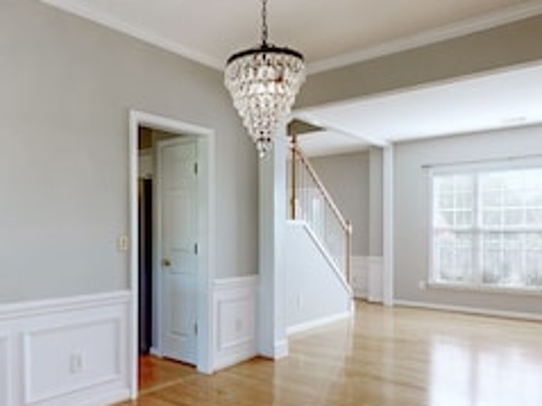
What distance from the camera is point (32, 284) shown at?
114 inches

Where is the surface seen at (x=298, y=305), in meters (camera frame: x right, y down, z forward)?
(0.27, 1.32, 6.12)

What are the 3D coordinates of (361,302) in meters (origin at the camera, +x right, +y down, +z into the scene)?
(1.44, 1.75, 8.45)

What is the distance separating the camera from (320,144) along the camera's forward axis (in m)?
8.07

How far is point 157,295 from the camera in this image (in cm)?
472

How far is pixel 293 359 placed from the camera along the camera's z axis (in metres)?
4.77

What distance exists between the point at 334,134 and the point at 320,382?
4107 millimetres

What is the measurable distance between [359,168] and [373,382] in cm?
523

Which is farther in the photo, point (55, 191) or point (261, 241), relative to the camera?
point (261, 241)

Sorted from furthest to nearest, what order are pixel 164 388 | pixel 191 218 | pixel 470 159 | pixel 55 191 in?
pixel 470 159 → pixel 191 218 → pixel 164 388 → pixel 55 191

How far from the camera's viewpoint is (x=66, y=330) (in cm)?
310

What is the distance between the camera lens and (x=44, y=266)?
297 centimetres

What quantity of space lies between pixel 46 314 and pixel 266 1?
8.55 feet

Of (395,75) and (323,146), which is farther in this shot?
(323,146)

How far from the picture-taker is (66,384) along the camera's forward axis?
3.07 m

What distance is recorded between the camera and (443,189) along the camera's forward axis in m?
8.05

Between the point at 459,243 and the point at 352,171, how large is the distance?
7.09 feet

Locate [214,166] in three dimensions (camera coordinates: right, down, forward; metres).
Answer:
(-0.57, -0.31, 4.35)

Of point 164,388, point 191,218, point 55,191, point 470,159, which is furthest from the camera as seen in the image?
point 470,159

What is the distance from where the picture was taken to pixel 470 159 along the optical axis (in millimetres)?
7818

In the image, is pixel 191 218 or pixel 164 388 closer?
pixel 164 388

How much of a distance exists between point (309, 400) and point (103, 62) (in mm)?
2956

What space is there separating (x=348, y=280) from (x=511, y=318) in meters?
2.26
